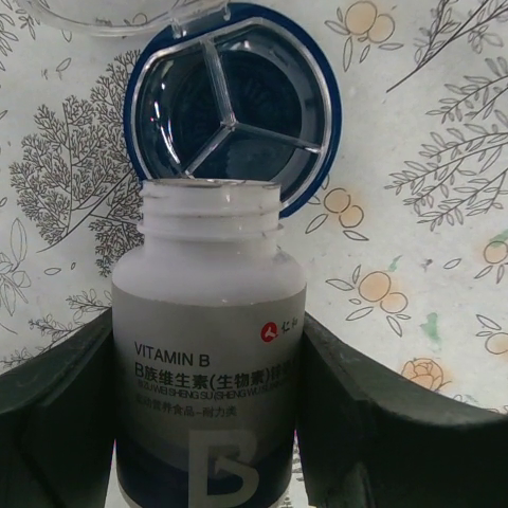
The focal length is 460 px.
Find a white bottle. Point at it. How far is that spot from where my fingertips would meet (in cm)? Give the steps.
Where the fingertips would meet: at (207, 316), depth ≈ 14.9 cm
White bottle: at (206, 285), depth ≈ 10.0 cm
Ahead = object depth - fingertip depth = 10.0 - 14.9 = -4.9 cm
Right of the fingertips ≈ 0.1 cm
Down from the fingertips ≈ -1.3 cm
Total distance = √(ahead² + right² + down²) = √((-4.9)² + 0.1² + (-1.3)²) = 5.1 cm
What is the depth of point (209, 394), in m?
0.104
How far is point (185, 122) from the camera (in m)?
0.160
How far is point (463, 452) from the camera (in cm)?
4.8
